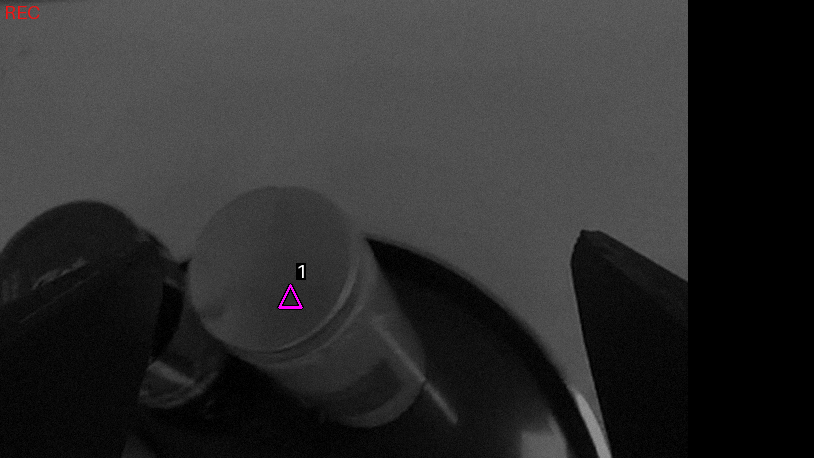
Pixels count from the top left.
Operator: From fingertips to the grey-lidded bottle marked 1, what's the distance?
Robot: 3.5 inches.
